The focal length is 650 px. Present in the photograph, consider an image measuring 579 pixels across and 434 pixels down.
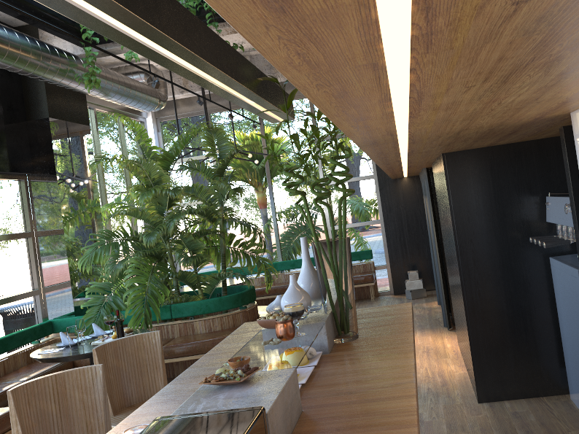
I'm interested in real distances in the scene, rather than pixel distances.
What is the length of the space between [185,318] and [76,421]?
5.22 m

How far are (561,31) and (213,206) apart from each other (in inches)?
286

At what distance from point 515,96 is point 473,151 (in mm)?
3022

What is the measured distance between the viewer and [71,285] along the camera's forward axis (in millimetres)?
8065

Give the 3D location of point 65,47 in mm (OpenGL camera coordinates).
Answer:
(-2725, 2061, -7962)

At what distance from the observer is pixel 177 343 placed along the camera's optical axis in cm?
723

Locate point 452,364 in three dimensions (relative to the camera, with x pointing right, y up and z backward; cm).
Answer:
(162, -146, -642)

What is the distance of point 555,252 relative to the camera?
16.5ft

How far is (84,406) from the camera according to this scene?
3.31 meters

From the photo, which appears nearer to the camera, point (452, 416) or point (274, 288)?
point (452, 416)

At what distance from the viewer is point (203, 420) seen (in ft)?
5.88

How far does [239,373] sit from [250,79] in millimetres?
1374

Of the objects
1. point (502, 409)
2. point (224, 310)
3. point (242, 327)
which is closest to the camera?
point (242, 327)

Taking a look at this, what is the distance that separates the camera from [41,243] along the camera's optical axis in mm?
8095

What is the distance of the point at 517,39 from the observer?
1269 millimetres

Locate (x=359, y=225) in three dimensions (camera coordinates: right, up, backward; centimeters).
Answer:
(126, -15, -1157)

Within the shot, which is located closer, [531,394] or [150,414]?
[150,414]

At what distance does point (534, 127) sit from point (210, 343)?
460 cm

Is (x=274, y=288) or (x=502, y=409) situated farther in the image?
(x=274, y=288)

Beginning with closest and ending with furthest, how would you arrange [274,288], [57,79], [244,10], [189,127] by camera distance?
[244,10] → [57,79] → [274,288] → [189,127]

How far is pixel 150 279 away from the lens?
25.5 ft

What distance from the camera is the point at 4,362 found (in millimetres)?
7037

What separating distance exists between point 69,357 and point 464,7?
559 centimetres
